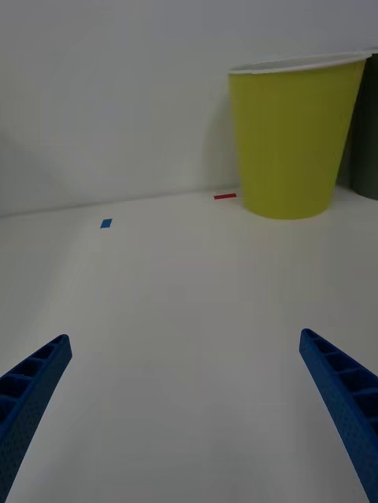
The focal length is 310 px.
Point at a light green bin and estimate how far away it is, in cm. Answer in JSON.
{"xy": [294, 141], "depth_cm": 44.3}
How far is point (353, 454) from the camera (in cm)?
10.4
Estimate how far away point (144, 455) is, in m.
0.237
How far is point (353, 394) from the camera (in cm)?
11.1
